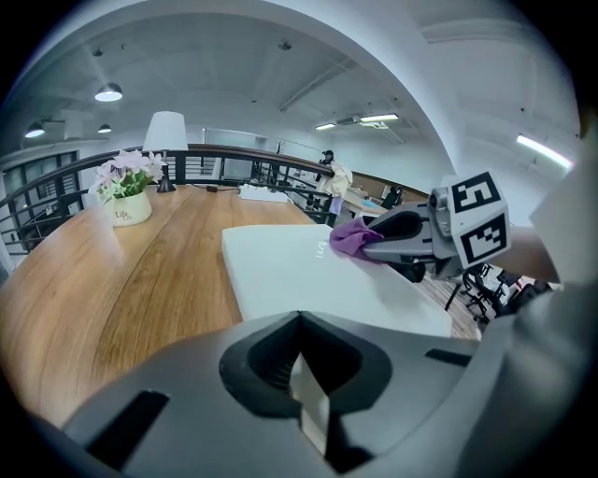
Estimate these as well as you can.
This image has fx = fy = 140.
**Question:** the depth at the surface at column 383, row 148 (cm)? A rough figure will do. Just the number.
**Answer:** 363

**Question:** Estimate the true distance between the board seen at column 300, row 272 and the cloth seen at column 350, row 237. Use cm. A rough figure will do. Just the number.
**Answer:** 10

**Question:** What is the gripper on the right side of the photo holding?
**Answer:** A purple cloth.

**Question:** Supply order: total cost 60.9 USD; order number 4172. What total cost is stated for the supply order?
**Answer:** 60.9 USD.

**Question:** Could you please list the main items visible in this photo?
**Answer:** The photo shows a wooden table, a white board, a purple cloth, a potted flower arrangement, a lamp, a railing and two grippers.

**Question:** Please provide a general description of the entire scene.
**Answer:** The photo shows a wide-angle view of a wooden table in a bright indoor space with a dark railing behind it. A white board lies at the table, and a gripper bearing black-and-white square markers holds a purple cloth against it. A potted flower arrangement and a lamp with a white shade stand farther back, while part of another gripper fills the foreground.

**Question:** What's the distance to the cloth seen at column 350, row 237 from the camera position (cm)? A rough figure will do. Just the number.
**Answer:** 21

